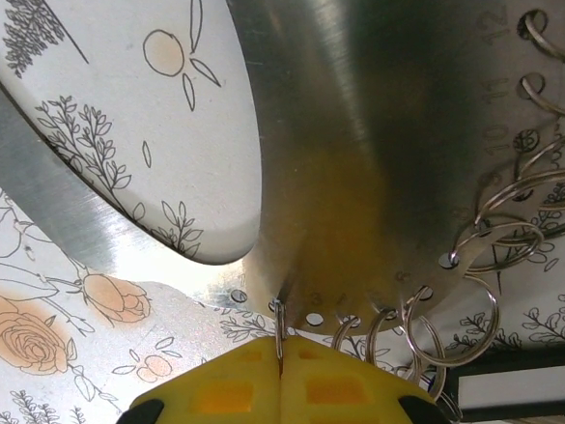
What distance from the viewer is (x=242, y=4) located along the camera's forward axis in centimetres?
6.6

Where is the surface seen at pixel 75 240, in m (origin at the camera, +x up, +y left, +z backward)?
(-0.007, 0.052, -0.093)

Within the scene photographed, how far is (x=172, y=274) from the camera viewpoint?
0.095 m

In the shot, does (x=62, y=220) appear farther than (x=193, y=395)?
Yes

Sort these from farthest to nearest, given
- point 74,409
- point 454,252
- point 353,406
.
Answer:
point 74,409 > point 454,252 > point 353,406

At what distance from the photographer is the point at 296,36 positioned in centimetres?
6.8

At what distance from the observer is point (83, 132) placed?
0.080m

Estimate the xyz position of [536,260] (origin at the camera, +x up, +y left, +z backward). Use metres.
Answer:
(-0.011, -0.056, -0.084)

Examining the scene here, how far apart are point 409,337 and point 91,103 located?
8.9cm

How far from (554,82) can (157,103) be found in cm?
7.4

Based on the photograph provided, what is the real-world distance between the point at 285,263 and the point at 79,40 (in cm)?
6.3

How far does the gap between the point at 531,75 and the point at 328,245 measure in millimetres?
50

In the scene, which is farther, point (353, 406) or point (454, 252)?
point (454, 252)

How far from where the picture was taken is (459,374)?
0.098 m

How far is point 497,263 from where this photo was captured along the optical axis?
0.085 meters

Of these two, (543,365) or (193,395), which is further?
(543,365)

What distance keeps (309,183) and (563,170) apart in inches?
1.94

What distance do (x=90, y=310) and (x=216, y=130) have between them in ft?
0.215

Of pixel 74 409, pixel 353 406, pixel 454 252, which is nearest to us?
pixel 353 406

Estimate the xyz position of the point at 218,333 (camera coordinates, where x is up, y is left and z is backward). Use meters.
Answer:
(-0.033, 0.017, -0.103)

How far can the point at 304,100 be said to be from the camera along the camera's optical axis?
0.238ft

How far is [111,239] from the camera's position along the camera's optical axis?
92 millimetres

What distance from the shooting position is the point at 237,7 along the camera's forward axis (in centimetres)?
6.7
